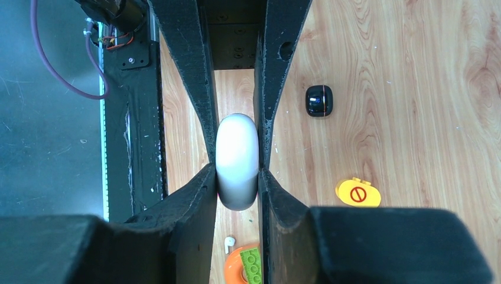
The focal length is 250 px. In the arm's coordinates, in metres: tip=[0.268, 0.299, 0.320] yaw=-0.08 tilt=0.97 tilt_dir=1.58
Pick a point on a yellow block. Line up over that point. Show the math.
Yellow block: pixel (359, 194)
Spot straight below the gripper: (237, 171)
Gap right in the image ≈ 0.141 m
Gap up in the image ≈ -0.046 m
Image right, in the arm's axes = (cos(yaw), sin(yaw)) = (cos(-0.08), sin(-0.08)) = (0.997, -0.080)
Image up, in the arm's axes = (-sin(yaw), cos(yaw)) = (0.080, 0.997)
Move = gap right × image right + gap up × image up = 0.141 × (0.997, -0.080) + (-0.046) × (0.080, 0.997) = (0.137, -0.057) m
Goal = tip + move = (0.268, 0.299) + (0.137, -0.057) = (0.405, 0.242) m
Distance to move = √(0.137² + (-0.057)²) = 0.148 m
Already lined up (within 0.02 m)? 0.148 ≥ 0.02, so no
